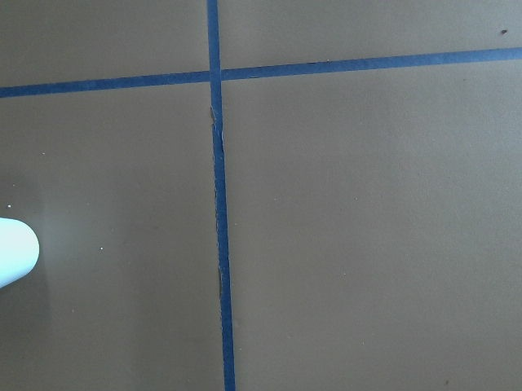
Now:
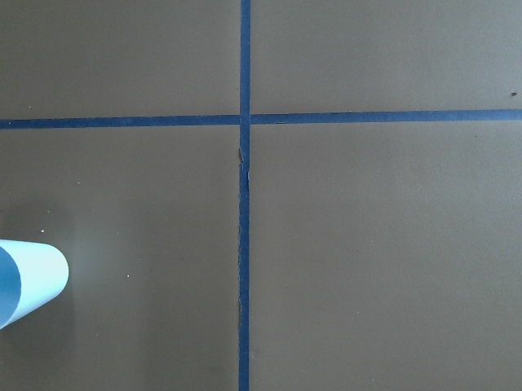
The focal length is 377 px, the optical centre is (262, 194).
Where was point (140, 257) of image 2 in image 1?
[113, 227]
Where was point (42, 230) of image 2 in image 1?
[9, 205]
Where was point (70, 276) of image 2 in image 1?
[41, 251]
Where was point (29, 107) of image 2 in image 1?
out of view
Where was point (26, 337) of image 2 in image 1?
[0, 317]
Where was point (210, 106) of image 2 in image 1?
[178, 63]
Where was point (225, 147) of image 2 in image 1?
[196, 106]
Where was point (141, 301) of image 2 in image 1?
[117, 274]
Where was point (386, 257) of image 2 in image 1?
[372, 214]
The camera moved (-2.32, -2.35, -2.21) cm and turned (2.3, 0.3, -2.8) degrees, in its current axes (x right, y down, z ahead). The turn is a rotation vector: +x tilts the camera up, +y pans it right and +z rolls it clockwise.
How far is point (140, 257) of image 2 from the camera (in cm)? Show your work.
In image 1: (113, 227)
Lens distortion: small
Corrected for the turn = (113, 227) rotated by (-2.3, -0.3, 2.8) degrees = (108, 235)
Disparity in x = 108 − 140 = -32 px
Pixels from centre = 108 − 262 = -154 px
Depth = (focal length × move right − pixels from centre × move ahead) / disparity = (377 × (-2.32) − (-154) × (-2.21)) / (-32) = (-874.64 − 340.34) / (-32) = -1214.98 / (-32) = 38.0 cm
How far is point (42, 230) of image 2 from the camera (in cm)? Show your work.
In image 1: (9, 205)
Lens distortion: small
Corrected for the turn = (9, 205) rotated by (-2.3, -0.3, 2.8) degrees = (5, 208)
Disparity in x = 5 − 42 = -37 px
Pixels from centre = 5 − 262 = -257 px
Depth = (focal length × move right − pixels from centre × move ahead) / disparity = (377 × (-2.32) − (-257) × (-2.21)) / (-37) = (-874.64 − 567.97) / (-37) = -1442.61 / (-37) = 39.0 cm
